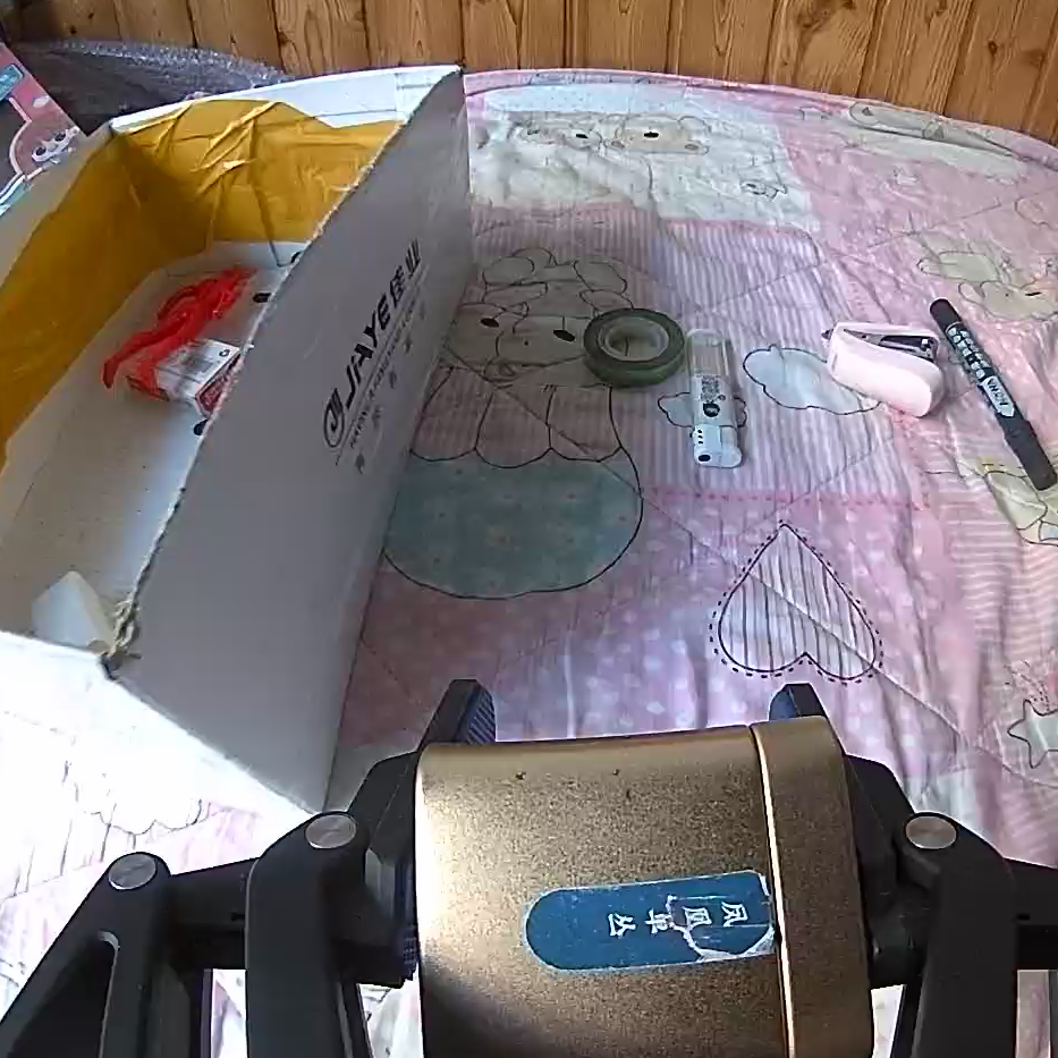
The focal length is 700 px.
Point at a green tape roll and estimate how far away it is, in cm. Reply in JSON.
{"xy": [634, 341], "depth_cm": 33.5}
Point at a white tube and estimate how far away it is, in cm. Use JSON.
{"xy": [713, 419], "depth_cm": 29.4}
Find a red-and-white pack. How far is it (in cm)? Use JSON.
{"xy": [184, 345], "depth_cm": 30.0}
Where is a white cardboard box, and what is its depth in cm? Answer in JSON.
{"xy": [314, 475], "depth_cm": 18.6}
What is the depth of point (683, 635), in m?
0.242
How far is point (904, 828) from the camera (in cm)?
7.7
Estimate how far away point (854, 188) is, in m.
0.462
